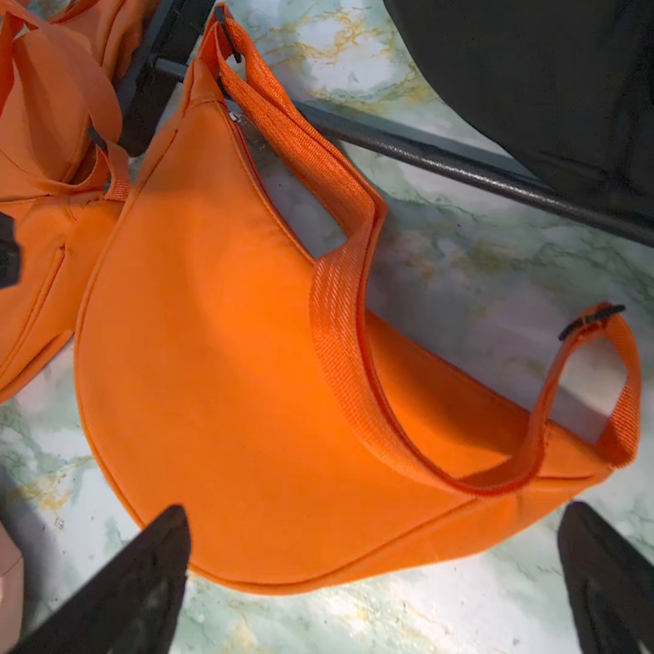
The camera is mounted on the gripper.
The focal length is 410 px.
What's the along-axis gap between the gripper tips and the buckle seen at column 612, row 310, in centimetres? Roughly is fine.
Along the gripper's pointing direction, the buckle seen at column 612, row 310 lies ahead of the fingertips by 12cm.
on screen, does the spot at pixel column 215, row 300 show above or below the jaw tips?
The spot at pixel column 215, row 300 appears above the jaw tips in the camera image.
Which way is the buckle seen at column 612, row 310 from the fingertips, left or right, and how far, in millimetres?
The TCP must translate sideways to align with the buckle seen at column 612, row 310, by 121mm right.
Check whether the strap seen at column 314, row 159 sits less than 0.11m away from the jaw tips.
no
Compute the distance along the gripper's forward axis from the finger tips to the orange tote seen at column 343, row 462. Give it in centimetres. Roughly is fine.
The axial distance from the jaws to the orange tote seen at column 343, row 462 is 8cm.
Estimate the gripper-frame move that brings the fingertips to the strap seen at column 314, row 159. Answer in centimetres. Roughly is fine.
The fingertips will meet the strap seen at column 314, row 159 after a gripper-frame move of 3cm left, 4cm up and 20cm forward.
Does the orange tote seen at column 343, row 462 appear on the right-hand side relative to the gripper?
no
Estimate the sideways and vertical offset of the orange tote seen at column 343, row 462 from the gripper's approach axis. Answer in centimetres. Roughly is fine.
Aligning the claw with the orange tote seen at column 343, row 462 in the tool frame takes 1cm left and 7cm down.
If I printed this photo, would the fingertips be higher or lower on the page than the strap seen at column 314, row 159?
In the photo, the fingertips appear lower than the strap seen at column 314, row 159.
